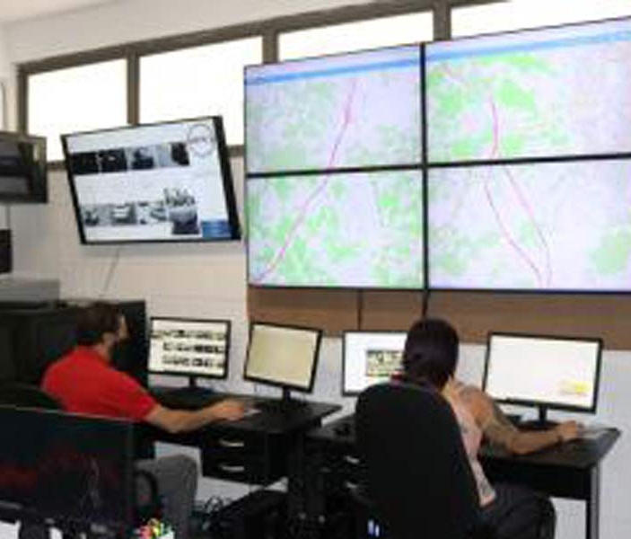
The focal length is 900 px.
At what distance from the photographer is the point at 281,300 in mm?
4324

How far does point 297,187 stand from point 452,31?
99 centimetres

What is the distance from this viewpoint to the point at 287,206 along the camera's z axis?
13.5 feet

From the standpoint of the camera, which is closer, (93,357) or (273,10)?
(93,357)

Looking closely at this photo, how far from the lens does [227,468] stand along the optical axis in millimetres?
3791

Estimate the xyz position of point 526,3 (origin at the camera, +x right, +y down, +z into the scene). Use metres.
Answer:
(0.92, -1.16, 3.90)

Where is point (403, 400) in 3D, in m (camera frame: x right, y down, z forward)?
(0.25, 0.37, 2.55)

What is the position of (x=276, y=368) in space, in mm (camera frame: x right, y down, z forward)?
(-182, 456, 4133)

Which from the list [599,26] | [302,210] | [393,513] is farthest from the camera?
[302,210]

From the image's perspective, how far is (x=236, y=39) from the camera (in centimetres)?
466

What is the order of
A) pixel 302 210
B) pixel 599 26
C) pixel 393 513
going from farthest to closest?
1. pixel 302 210
2. pixel 599 26
3. pixel 393 513

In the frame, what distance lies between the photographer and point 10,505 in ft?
6.47

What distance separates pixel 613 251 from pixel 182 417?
183 centimetres

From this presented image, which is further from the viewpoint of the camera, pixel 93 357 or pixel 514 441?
pixel 93 357

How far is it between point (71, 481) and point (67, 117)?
3.93 metres

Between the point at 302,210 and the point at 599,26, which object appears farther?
the point at 302,210

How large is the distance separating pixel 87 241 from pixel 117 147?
0.60m

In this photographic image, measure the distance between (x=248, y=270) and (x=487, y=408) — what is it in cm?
168

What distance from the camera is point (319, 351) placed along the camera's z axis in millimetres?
4043

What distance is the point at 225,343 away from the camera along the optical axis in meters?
4.38

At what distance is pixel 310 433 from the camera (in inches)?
140

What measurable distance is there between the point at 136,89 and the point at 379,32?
1.52m

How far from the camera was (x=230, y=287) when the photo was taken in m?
4.55
